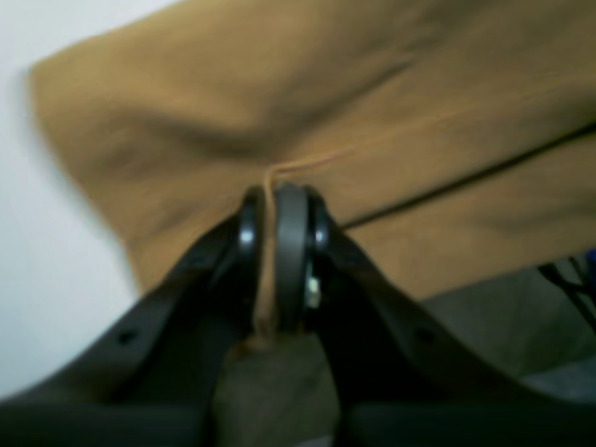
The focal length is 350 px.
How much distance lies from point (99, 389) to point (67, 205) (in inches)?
3.71

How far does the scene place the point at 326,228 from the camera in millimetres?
101

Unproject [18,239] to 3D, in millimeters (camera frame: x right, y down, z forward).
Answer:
(-105, 6, 125)

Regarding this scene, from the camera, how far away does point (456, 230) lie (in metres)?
0.148

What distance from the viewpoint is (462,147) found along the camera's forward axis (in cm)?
13.6

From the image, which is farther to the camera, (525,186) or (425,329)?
(525,186)

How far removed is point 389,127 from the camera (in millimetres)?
136

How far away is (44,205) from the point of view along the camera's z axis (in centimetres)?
12.0

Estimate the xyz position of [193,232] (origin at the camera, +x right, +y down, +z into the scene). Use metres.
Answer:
(-0.040, 0.003, 0.129)

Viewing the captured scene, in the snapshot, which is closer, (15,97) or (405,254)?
(15,97)

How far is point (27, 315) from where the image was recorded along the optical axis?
13.8cm

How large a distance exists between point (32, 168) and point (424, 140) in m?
0.142

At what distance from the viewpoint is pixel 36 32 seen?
3.92 inches

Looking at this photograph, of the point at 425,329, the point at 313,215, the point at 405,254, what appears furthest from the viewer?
the point at 405,254

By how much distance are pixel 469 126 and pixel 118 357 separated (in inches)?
5.40

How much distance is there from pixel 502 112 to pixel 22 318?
210 millimetres

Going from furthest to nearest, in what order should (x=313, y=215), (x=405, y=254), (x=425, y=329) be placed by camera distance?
(x=405, y=254) → (x=313, y=215) → (x=425, y=329)

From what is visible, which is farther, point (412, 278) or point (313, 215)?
point (412, 278)

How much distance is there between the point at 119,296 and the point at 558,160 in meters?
0.187

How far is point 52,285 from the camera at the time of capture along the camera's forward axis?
0.133 metres

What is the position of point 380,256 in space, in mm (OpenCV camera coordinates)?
(34, 14, 146)

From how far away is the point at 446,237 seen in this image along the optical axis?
148 mm

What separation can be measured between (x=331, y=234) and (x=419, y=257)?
0.063 meters
